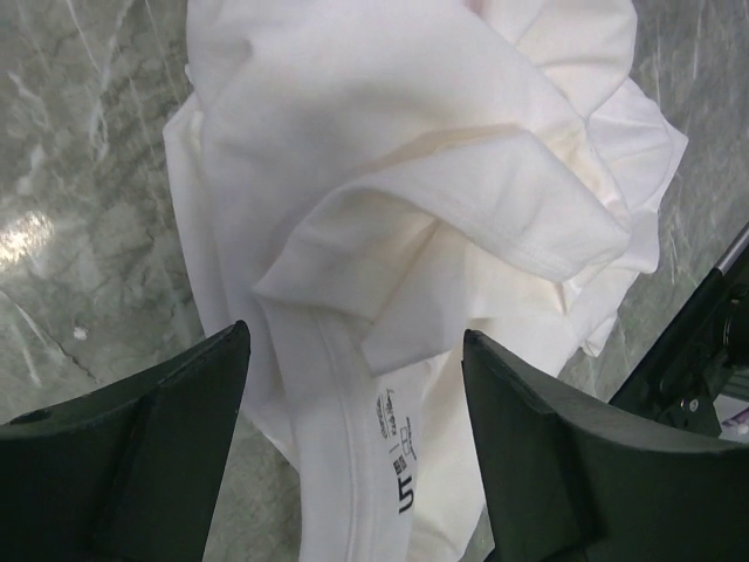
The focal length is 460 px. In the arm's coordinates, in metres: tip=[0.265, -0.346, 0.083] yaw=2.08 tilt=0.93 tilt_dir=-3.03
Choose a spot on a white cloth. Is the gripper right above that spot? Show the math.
White cloth: pixel (402, 175)
Where the gripper would land: (327, 328)
Offset right in the picture ≈ 0.015 m
Offset up in the picture ≈ 0.054 m
Picture right, in the arm's axes = (cos(yaw), sin(yaw)) = (cos(2.08), sin(2.08)) = (-0.487, 0.873)
Picture up, in the arm's axes = (-sin(yaw), cos(yaw)) = (-0.873, -0.487)
Move = offset right × picture right + offset up × picture up = 0.015 × (-0.487, 0.873) + 0.054 × (-0.873, -0.487) = (-0.054, -0.013) m
New position = tip + move = (0.265, -0.346) + (-0.054, -0.013) = (0.211, -0.359) m
Length of the move = √((-0.054)² + (-0.013)²) = 0.056 m
Lined up (within 0.02 m)? 0.056 ≥ 0.02, so no
